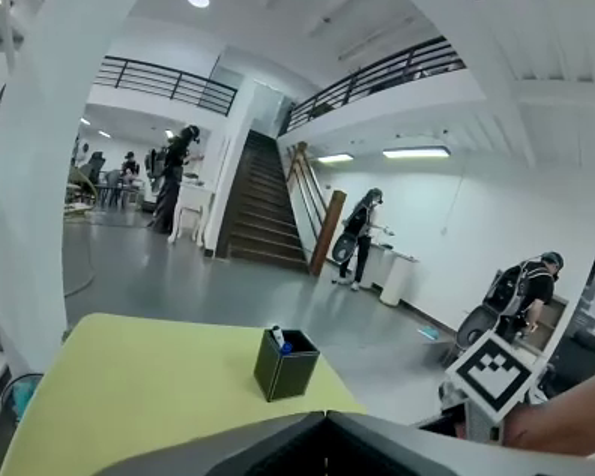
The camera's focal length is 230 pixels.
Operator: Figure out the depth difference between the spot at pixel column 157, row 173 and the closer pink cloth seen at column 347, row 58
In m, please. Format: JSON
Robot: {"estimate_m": null}
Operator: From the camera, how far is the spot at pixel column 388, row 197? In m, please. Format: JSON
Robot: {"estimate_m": 3.91}
